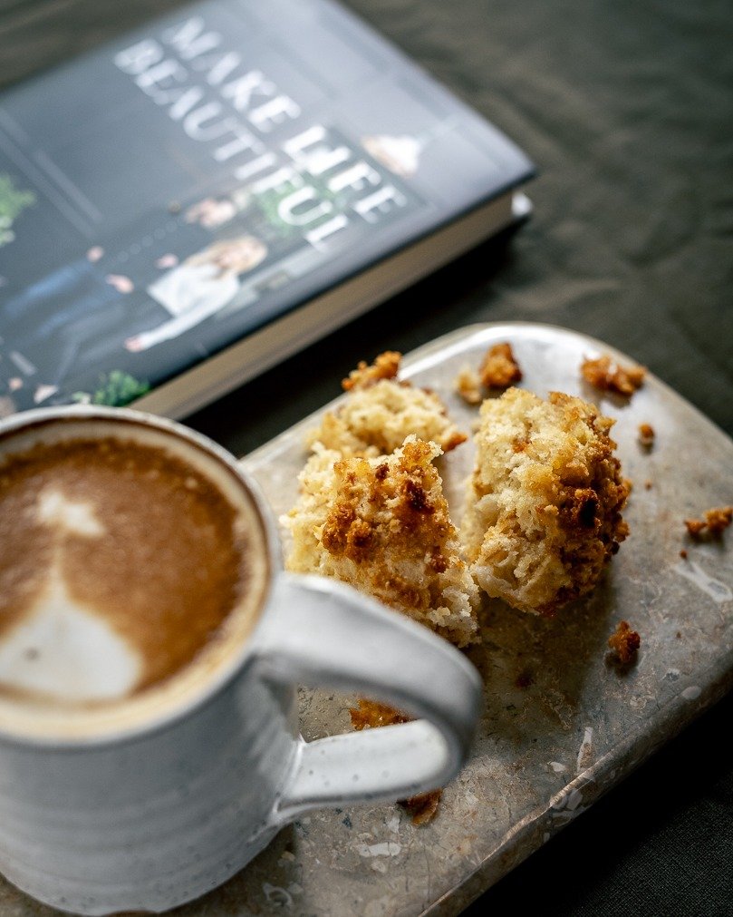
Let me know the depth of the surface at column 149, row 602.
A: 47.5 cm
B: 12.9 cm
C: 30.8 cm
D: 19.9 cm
C

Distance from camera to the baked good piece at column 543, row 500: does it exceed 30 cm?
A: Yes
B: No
A

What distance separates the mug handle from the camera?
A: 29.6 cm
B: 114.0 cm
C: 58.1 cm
A

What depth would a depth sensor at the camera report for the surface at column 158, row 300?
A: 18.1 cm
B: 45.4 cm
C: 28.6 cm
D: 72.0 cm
B

